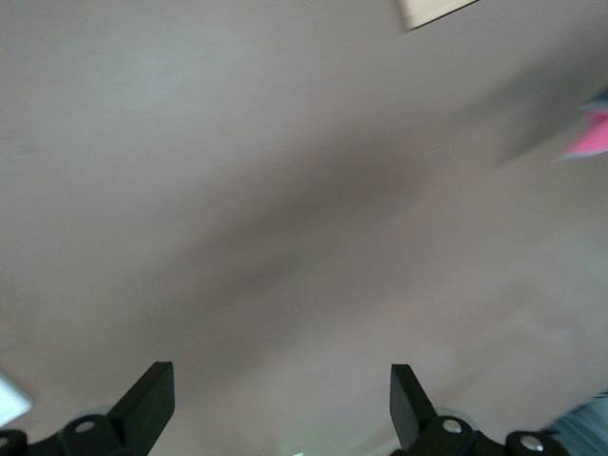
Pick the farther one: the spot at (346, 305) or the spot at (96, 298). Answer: The spot at (346, 305)
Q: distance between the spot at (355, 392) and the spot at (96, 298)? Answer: Approx. 18 inches
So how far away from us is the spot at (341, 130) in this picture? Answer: Approx. 21 inches
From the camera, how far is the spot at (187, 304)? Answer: Approx. 21 inches
